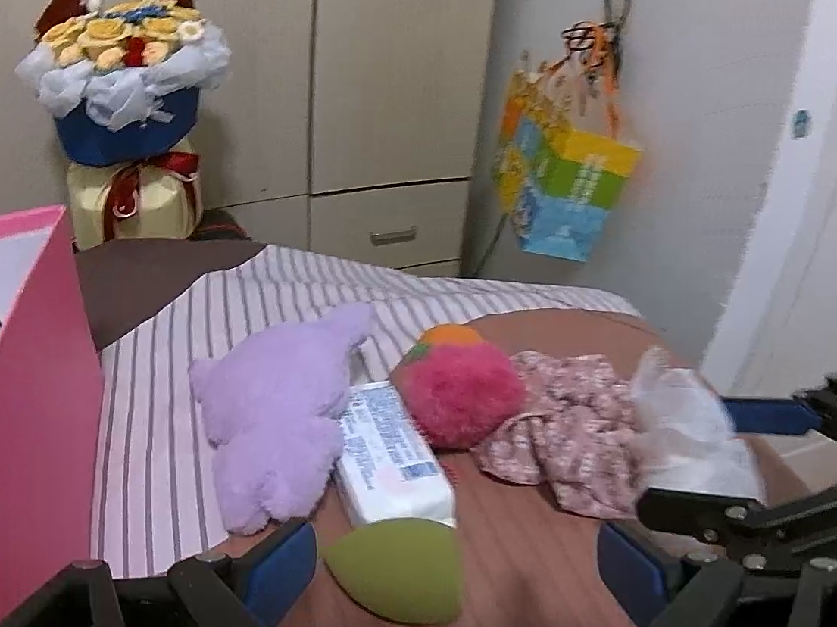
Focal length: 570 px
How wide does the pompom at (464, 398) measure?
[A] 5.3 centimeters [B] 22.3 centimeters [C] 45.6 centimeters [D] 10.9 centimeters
[A] 5.3 centimeters
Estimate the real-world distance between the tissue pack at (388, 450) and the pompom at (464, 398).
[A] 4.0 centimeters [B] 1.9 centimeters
[A] 4.0 centimeters
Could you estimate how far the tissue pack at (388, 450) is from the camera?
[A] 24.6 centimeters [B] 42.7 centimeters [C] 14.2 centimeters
[A] 24.6 centimeters
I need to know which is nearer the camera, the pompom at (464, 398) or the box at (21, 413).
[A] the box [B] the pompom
[A] the box
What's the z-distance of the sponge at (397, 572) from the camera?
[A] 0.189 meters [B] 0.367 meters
[A] 0.189 meters
